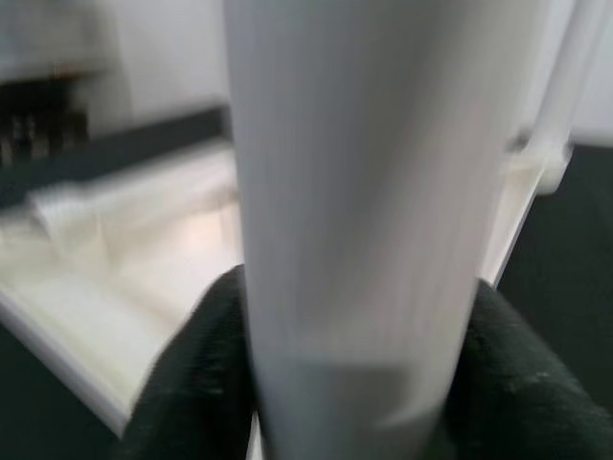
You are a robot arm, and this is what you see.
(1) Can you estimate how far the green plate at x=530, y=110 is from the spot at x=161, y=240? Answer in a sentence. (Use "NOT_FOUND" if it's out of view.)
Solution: NOT_FOUND
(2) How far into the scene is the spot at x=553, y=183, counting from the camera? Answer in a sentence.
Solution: I'd say 46.7 cm.
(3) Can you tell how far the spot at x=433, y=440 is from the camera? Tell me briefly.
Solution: 6.5 cm, roughly.
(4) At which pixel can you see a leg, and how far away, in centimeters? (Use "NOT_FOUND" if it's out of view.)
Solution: x=364, y=192, 5.1 cm
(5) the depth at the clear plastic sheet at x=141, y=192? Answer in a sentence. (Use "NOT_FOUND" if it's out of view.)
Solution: NOT_FOUND
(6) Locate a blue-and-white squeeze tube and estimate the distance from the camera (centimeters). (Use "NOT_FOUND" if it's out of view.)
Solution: NOT_FOUND
